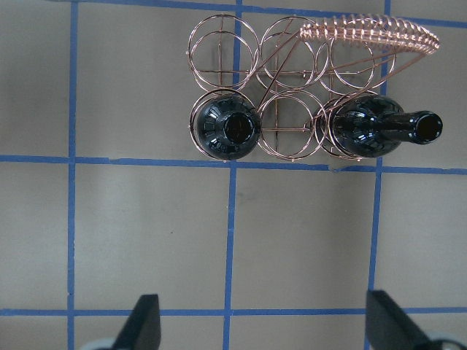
**do i go right to grab the bottle at [370, 125]?**
Yes

**Forward distance along the gripper's axis, fingertips to the bottle at [370, 125]? (in centimeters) Just the number.**
20.8

